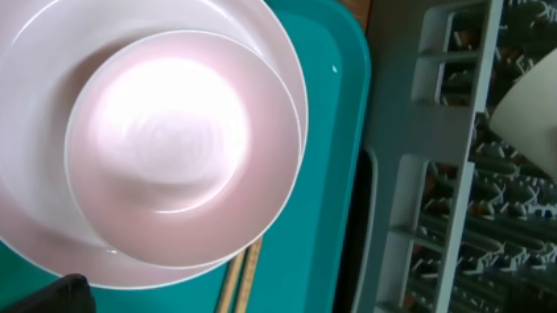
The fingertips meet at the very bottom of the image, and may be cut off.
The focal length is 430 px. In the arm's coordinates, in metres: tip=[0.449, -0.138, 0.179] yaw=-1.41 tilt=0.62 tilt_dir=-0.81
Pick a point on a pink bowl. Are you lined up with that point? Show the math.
Pink bowl: pixel (182, 148)
Going straight down, the gripper lands at: (143, 173)
Offset right in the image: about 0.022 m
Offset up in the image: about 0.013 m
Image right, in the arm's axes = (cos(yaw), sin(yaw)) = (cos(-1.41), sin(-1.41)) = (0.160, -0.987)
Image up, in the arm's axes = (-sin(yaw), cos(yaw)) = (0.987, 0.160)
Move = offset right * image right + offset up * image up = 0.022 * (0.160, -0.987) + 0.013 * (0.987, 0.160) = (0.016, -0.020) m
Goal = tip + move = (0.449, -0.138) + (0.016, -0.020) = (0.465, -0.158) m
Length of the move = sqrt(0.016^2 + (-0.020)^2) = 0.026 m
Lined up (within 0.02 m)? 0.026 >= 0.02, so no
